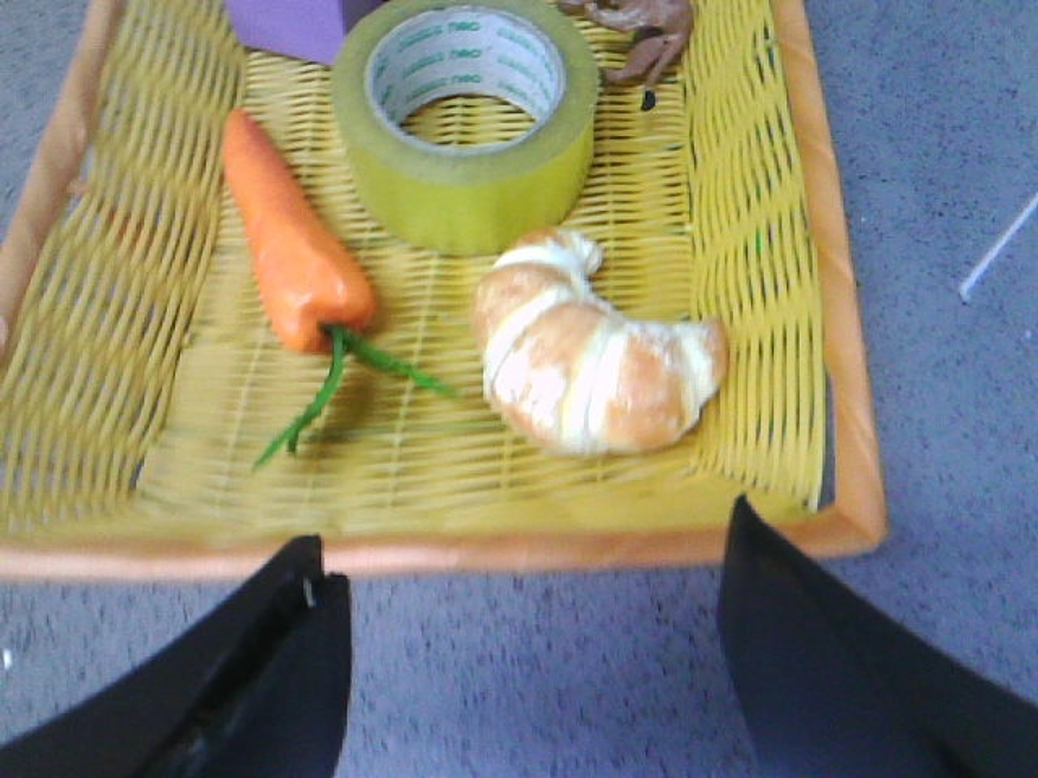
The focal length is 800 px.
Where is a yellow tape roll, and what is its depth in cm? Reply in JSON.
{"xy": [416, 52], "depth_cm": 35.6}
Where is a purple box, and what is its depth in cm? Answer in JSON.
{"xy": [294, 28], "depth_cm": 37.8}
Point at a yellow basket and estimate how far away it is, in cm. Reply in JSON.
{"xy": [150, 381], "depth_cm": 31.2}
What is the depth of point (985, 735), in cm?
6.4
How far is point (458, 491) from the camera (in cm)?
29.7
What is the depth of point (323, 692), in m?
0.105
